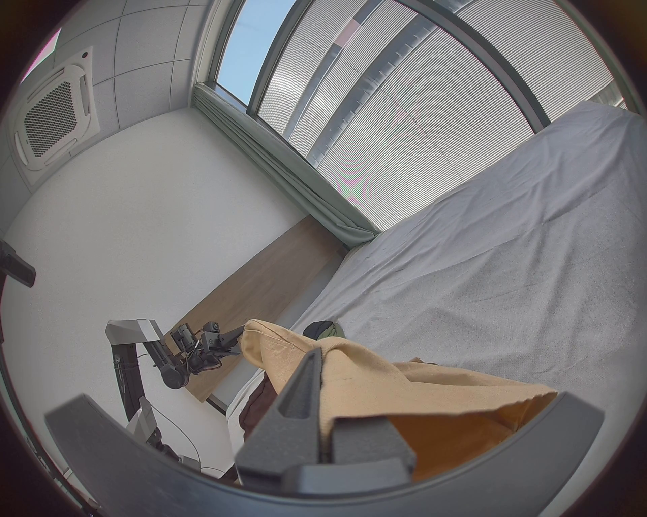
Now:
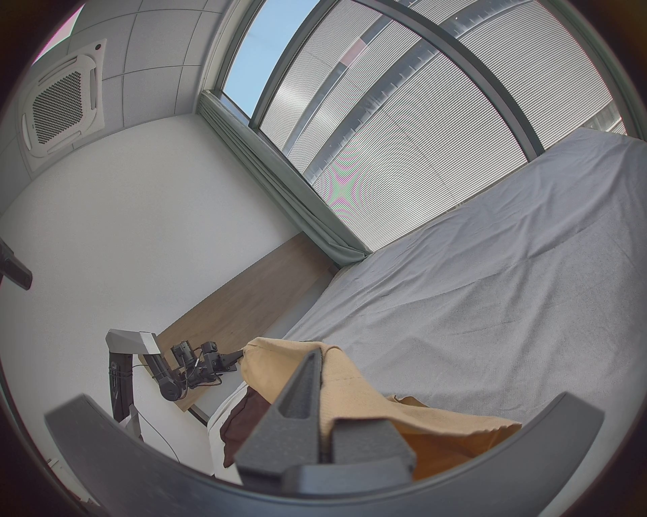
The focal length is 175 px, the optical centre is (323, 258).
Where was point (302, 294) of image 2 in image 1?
[313, 277]
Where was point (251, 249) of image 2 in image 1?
[259, 236]
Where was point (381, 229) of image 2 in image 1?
[391, 209]
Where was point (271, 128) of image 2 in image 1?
[269, 114]
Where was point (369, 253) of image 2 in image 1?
[378, 233]
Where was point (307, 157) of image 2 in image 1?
[308, 141]
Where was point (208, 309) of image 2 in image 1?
[220, 298]
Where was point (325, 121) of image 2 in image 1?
[322, 104]
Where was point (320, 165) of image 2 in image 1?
[321, 150]
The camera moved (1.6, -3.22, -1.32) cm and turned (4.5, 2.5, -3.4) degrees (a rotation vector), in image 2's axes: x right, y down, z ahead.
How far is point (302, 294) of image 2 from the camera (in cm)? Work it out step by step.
In image 1: (313, 277)
Lens distortion: small
Corrected for the turn = (313, 277) rotated by (-4.5, -2.5, 3.4) degrees = (304, 290)
Shift in y = 290 - 294 = -4 px, too small to triangulate
Depth by eye ~ 125.9 cm
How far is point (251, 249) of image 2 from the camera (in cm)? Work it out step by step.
In image 1: (259, 236)
Lens distortion: small
Corrected for the turn = (259, 236) rotated by (-4.5, -2.5, 3.4) degrees = (252, 246)
Shift in y = 246 - 249 = -3 px, too small to triangulate
Depth by eye ~ 124.2 cm
